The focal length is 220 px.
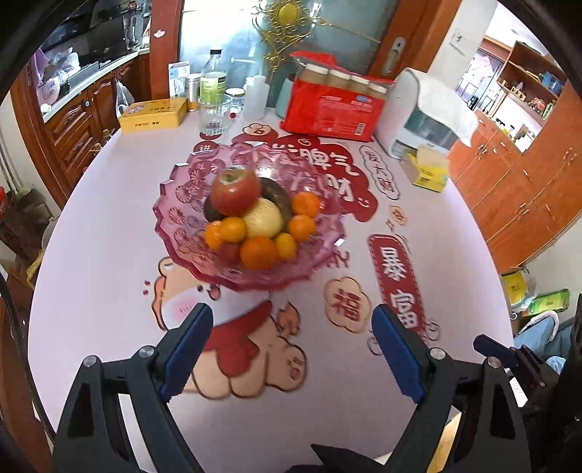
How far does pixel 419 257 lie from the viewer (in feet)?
1.373

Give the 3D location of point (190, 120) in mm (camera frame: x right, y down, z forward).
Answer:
(-270, -342, 496)

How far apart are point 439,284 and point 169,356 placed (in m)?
0.493

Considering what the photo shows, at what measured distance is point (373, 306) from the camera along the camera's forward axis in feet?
1.106

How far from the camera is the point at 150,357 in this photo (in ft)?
0.212

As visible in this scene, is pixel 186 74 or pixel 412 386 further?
pixel 186 74

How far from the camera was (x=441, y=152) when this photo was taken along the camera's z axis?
1.814 ft

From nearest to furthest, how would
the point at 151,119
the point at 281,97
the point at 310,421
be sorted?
1. the point at 310,421
2. the point at 151,119
3. the point at 281,97

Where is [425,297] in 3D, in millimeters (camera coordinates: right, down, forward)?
(265, 99, 370)

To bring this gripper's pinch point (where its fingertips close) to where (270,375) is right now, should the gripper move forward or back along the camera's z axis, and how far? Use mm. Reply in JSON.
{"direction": "forward", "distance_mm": 122}

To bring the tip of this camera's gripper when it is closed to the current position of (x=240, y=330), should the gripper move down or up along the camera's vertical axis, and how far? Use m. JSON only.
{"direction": "down", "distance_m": 0.076}

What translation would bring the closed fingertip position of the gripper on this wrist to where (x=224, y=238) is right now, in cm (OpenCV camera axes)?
(-8.1, -4.5, 14.0)

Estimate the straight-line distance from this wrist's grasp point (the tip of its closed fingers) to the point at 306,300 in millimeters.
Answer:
195

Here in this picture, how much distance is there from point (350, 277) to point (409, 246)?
7.00 inches

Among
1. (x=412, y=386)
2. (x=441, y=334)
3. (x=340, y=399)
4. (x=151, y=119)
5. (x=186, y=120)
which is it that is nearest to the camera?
(x=412, y=386)

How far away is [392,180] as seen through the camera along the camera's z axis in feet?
1.780

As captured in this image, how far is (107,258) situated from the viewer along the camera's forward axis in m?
0.270

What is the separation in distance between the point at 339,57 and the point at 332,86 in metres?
0.197

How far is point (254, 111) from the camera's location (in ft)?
1.735

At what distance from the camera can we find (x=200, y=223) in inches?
12.76

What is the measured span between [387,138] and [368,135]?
0.199ft

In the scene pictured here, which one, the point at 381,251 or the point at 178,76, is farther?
the point at 178,76

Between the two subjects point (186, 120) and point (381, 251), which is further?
point (186, 120)

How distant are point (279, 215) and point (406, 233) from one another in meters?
0.305

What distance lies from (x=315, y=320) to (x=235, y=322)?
0.113 metres

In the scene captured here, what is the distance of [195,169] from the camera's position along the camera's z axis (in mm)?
332

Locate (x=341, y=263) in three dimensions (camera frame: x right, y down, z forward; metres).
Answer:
(0.086, 0.029, 0.365)
